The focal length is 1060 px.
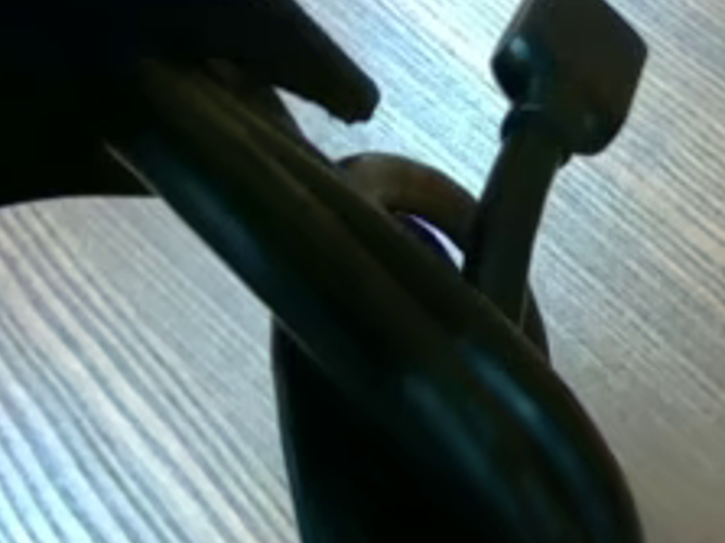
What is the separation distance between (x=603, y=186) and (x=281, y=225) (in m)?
0.23

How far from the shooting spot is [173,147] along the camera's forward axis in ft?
0.26

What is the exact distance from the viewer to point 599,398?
27.8 centimetres

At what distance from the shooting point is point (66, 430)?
0.34m

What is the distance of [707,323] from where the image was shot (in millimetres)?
273

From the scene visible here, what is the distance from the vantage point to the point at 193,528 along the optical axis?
31.1 centimetres

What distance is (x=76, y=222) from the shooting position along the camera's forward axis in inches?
14.02

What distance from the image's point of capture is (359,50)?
0.34 metres

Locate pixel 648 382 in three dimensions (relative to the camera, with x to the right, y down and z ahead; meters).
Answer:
(0.077, 0.029, 0.274)

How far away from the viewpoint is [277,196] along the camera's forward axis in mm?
76

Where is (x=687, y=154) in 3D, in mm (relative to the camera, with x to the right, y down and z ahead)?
(91, -33, 289)

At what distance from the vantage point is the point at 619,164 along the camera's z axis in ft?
0.97

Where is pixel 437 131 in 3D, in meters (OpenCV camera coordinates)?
(0.024, -0.041, 0.319)

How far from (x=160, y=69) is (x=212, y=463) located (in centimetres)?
24.7
